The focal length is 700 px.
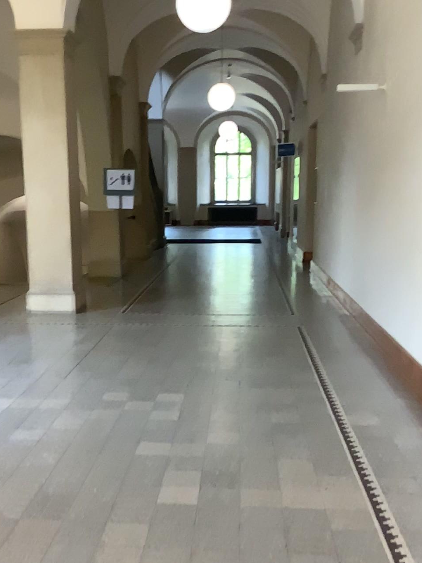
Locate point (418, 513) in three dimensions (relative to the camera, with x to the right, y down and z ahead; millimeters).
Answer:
(974, 1094, 3295)

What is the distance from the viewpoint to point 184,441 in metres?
4.19

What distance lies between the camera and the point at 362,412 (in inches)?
187

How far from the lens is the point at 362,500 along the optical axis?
3425mm

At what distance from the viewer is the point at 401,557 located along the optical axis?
114 inches

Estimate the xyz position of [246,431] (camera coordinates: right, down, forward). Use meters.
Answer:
(0.23, 0.94, 4.38)

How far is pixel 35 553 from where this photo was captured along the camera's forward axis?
2886mm

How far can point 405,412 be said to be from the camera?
15.5ft

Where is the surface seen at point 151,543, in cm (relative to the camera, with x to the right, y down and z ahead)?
(-26, 113, 298)

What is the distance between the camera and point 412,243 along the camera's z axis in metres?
5.02

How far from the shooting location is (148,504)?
133 inches

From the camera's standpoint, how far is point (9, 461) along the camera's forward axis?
386 centimetres
